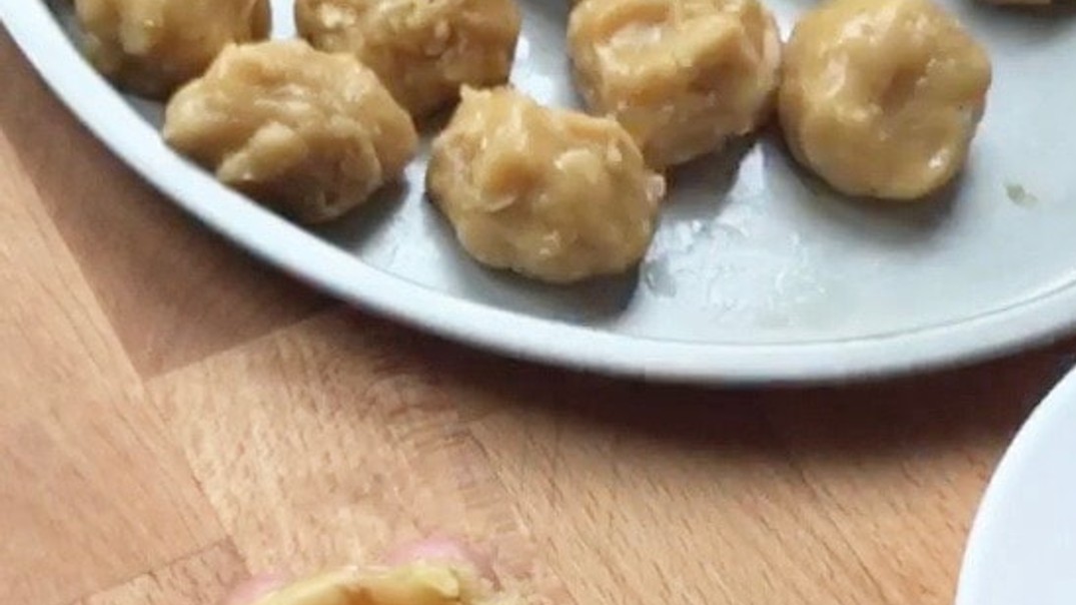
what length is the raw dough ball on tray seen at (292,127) around 4.2 centimetres
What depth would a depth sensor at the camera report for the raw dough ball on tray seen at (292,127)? around 51.1 centimetres
